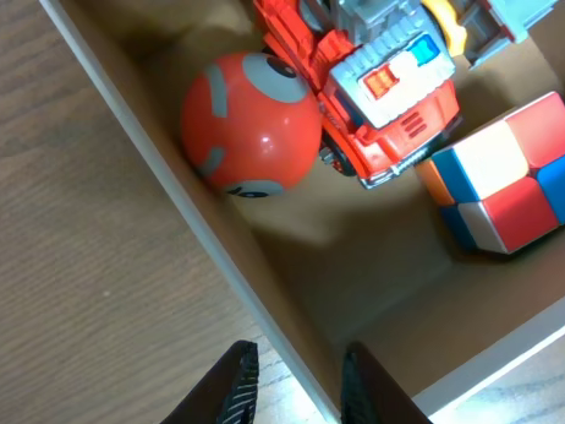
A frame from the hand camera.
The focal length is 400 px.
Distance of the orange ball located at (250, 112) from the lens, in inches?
I'd say 5.5 in.
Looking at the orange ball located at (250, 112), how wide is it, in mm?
Just about 53 mm.
